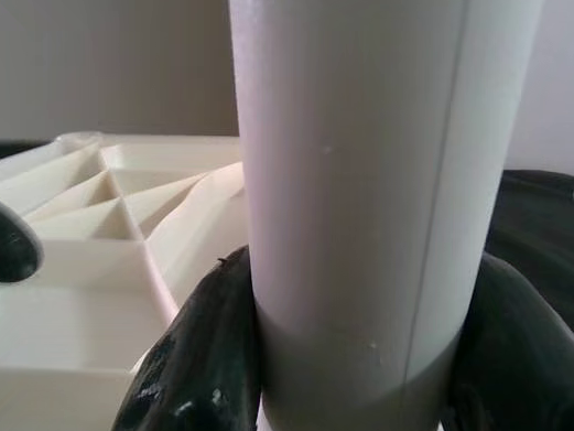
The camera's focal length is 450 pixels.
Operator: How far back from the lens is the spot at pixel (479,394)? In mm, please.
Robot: Roughly 61 millimeters from the viewpoint.
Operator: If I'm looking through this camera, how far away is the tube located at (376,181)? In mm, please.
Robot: 54 millimeters.
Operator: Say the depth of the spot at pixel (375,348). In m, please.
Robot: Close to 0.061 meters.
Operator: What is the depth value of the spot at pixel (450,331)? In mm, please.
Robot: Close to 64 millimeters.
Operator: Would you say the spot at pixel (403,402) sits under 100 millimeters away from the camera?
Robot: Yes
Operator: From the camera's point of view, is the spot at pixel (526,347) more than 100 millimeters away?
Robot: No
